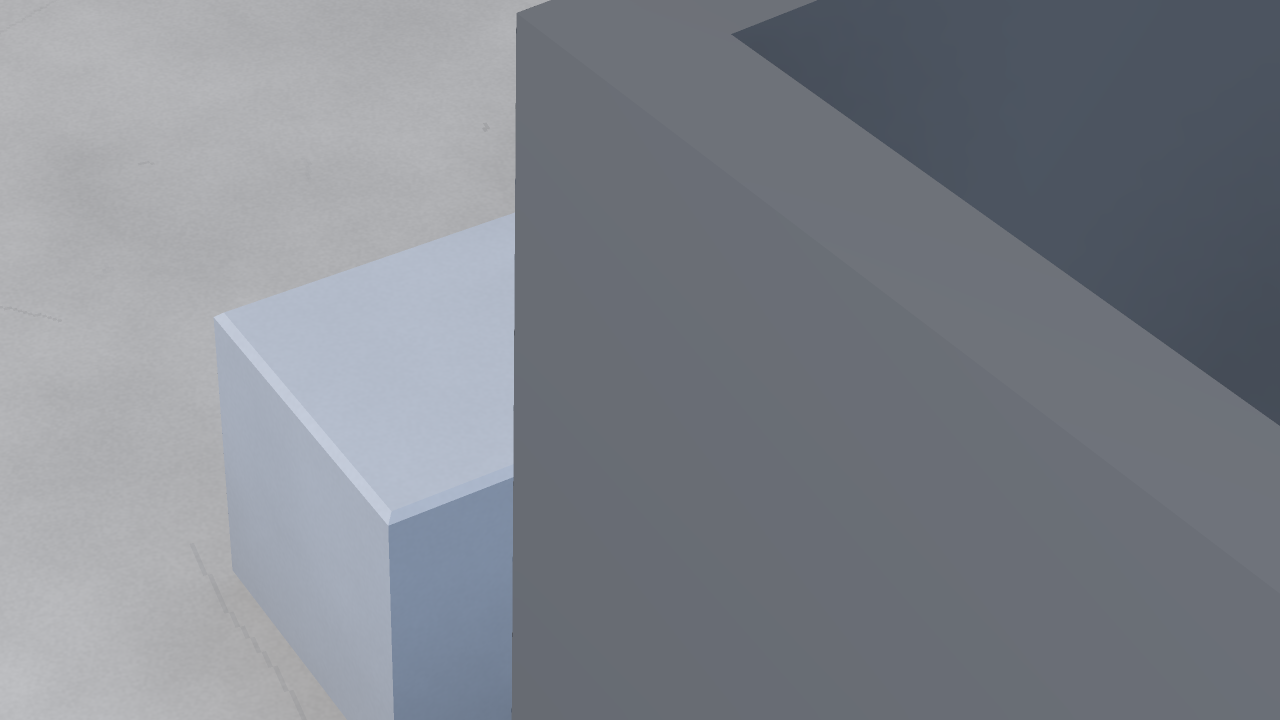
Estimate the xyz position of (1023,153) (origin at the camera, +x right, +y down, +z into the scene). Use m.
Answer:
(0.037, -0.020, 0.287)

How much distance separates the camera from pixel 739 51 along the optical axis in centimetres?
24.8

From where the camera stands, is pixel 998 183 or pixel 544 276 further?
pixel 998 183

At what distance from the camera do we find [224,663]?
0.429m

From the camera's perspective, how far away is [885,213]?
0.231 meters

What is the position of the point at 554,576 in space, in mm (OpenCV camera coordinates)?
(-8, 21, 286)

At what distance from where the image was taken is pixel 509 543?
39.5 cm

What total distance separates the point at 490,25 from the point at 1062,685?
0.359 metres

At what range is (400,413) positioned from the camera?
39.5 cm

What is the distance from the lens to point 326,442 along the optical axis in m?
0.391

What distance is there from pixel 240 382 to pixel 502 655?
0.053 meters

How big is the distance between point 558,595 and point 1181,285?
8.0 centimetres

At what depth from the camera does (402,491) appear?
383mm

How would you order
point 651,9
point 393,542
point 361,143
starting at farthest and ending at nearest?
1. point 361,143
2. point 393,542
3. point 651,9

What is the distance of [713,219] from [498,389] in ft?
0.538

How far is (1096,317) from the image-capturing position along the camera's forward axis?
8.72 inches

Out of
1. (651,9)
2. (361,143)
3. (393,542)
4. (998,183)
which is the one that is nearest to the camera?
(651,9)

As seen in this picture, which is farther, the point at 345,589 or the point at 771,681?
the point at 345,589

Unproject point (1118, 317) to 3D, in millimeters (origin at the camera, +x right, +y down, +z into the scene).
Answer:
(36, -3, 221)

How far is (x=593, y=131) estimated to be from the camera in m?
0.249

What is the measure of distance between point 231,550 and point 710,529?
19.4 cm

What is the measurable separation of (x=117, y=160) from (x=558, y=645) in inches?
10.18

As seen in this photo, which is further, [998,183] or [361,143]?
[361,143]
